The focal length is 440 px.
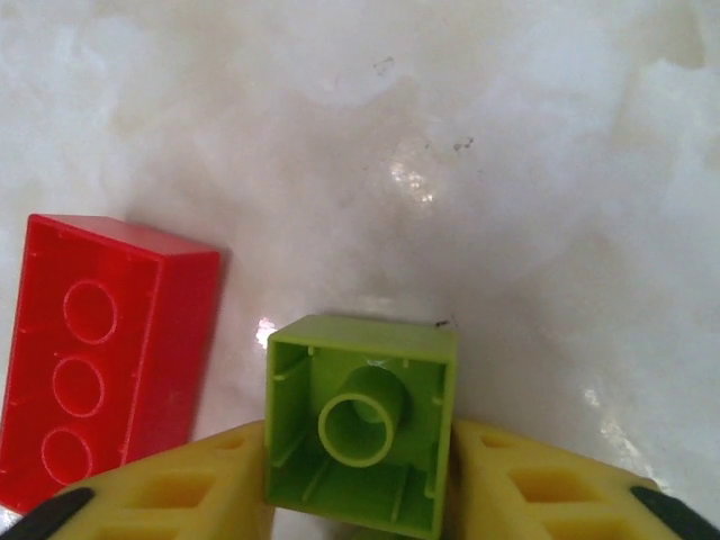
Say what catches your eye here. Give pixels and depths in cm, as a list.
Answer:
- lime green lego (362, 394): 7.6 cm
- red lego (107, 354): 8.7 cm

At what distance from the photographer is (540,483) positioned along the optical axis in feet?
0.23

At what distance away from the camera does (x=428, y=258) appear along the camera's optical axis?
0.300 feet

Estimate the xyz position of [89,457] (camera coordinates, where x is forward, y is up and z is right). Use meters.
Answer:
(0.089, -0.037, -0.055)

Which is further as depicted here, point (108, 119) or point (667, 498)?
point (108, 119)

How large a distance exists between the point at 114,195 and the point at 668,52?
0.12 m

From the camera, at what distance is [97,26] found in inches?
4.12

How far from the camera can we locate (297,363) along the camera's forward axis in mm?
85

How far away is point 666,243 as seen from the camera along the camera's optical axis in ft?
0.27

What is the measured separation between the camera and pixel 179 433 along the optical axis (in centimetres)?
10.1

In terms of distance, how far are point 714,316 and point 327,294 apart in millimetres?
74

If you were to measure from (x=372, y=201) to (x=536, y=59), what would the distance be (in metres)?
0.04

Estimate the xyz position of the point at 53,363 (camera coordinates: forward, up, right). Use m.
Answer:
(0.091, -0.018, -0.064)

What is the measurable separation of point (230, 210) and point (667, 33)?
92 millimetres

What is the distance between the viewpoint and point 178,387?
0.315 feet

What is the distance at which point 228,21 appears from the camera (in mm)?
97

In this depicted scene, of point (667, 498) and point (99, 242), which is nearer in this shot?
point (667, 498)
